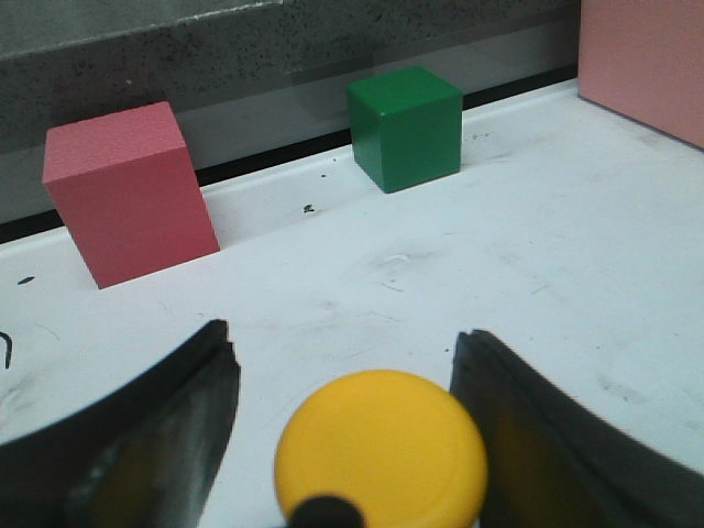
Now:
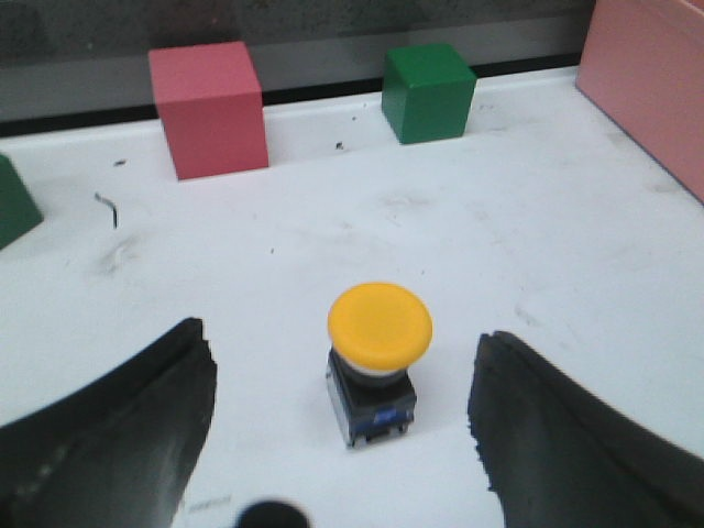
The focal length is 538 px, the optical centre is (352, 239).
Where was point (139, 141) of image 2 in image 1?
[52, 249]
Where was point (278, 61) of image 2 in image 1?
[218, 123]
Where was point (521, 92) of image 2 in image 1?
[518, 115]
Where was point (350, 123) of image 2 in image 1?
[319, 182]
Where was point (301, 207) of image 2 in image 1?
[265, 291]
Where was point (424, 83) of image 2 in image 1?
[397, 109]
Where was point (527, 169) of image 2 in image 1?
[552, 193]
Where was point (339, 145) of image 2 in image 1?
[308, 208]
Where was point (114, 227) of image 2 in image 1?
[6, 366]
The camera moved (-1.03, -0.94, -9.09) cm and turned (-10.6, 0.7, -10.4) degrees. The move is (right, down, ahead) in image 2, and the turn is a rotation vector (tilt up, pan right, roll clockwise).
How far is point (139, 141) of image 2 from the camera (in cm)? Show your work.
Same point in image 1: (52, 249)
Lens distortion: small
Corrected for the turn = (52, 249) rotated by (10.6, -0.7, 10.4) degrees = (49, 92)
Shift in x = 49 − 139 = -90 px
Pixels from centre = 49 − 352 = -303 px
Depth = (focal length × move right − pixels from centre × move ahead) ÷ shift = (538 × (-1.03) − (-303) × (-9.09)) ÷ (-90) = (-554.14 − 2754.27) ÷ (-90) = -3308.41 ÷ (-90) = 36.8 cm
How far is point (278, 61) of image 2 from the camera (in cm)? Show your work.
Same point in image 1: (218, 123)
Lens distortion: small
Corrected for the turn = (218, 123) rotated by (10.6, -0.7, 10.4) degrees = (236, -12)
Shift in y = -12 − 61 = -73 px
Pixels from centre = -12 − 239 = -251 px
Depth = (focal length × move down − pixels from centre × move ahead) ÷ shift = (538 × (-0.94) − (-251) × (-9.09)) ÷ (-73) = (-505.72 − 2281.59) ÷ (-73) = -2787.31 ÷ (-73) = 38.2 cm
